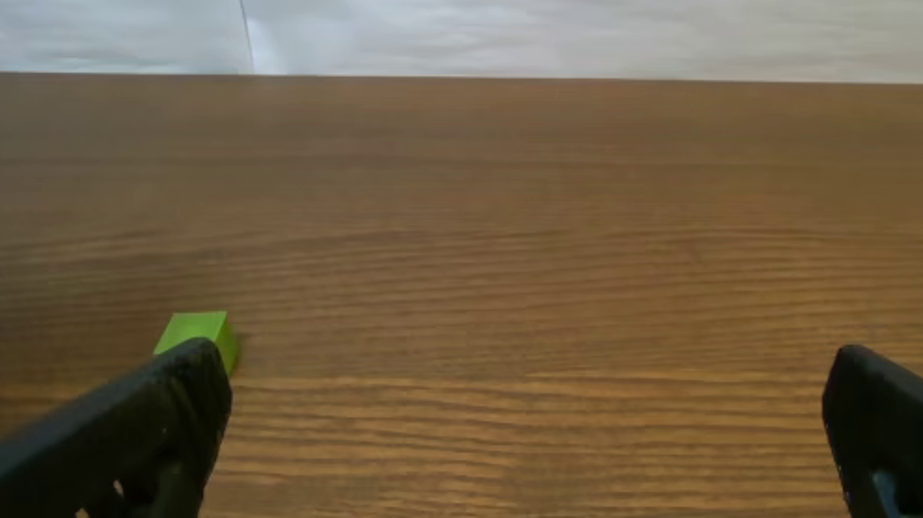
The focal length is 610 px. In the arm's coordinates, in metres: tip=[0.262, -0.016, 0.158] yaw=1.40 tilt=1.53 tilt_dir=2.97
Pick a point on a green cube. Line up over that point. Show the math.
Green cube: at (192, 325)
Going straight down, the gripper lands: below the image
Error right in the image ≈ -0.164 m
Error up in the image ≈ 0.153 m
Image right, in the arm's axes = (cos(yaw), sin(yaw)) = (cos(1.40), sin(1.40)) = (0.170, 0.985)
Image up, in the arm's axes = (-sin(yaw), cos(yaw)) = (-0.985, 0.170)
Move = error right × image right + error up × image up = -0.164 × (0.170, 0.985) + 0.153 × (-0.985, 0.170) = (-0.179, -0.136) m
New position = tip + move = (0.262, -0.016) + (-0.179, -0.136) = (0.083, -0.152) m
Distance to move = √((-0.179)² + (-0.136)²) = 0.225 m
Already lined up (within 0.02 m)? 0.225 ≥ 0.02, so no
